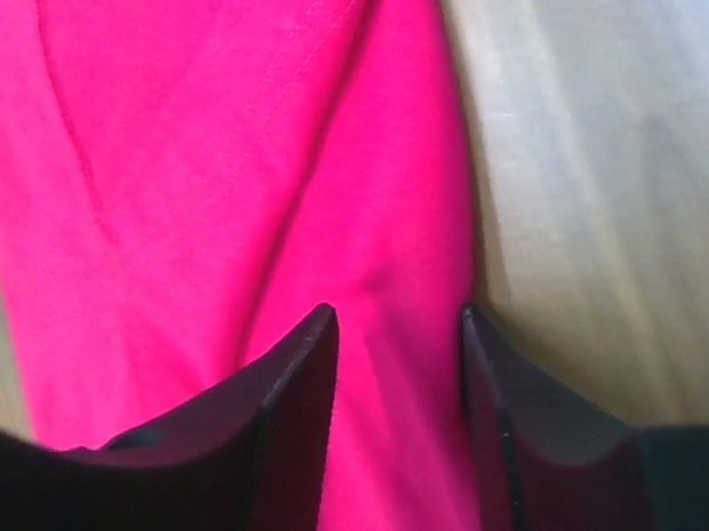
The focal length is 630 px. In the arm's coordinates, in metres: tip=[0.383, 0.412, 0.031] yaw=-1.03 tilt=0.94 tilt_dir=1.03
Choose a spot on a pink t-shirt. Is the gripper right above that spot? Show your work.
Pink t-shirt: pixel (184, 55)
Spot straight below the gripper: (400, 317)
Gap right in the image ≈ -0.081 m
Gap up in the image ≈ 0.072 m
Image right, in the arm's axes = (cos(yaw), sin(yaw)) = (cos(-1.03), sin(-1.03)) = (0.515, -0.857)
Image up, in the arm's axes = (-sin(yaw), cos(yaw)) = (0.857, 0.515)
Move = gap right × image right + gap up × image up = -0.081 × (0.515, -0.857) + 0.072 × (0.857, 0.515) = (0.020, 0.106) m
Target = tip + move = (0.383, 0.412) + (0.020, 0.106) = (0.403, 0.518) m
Distance to move = √(0.020² + 0.106²) = 0.108 m
Lined up (within 0.02 m)? 0.108 ≥ 0.02, so no
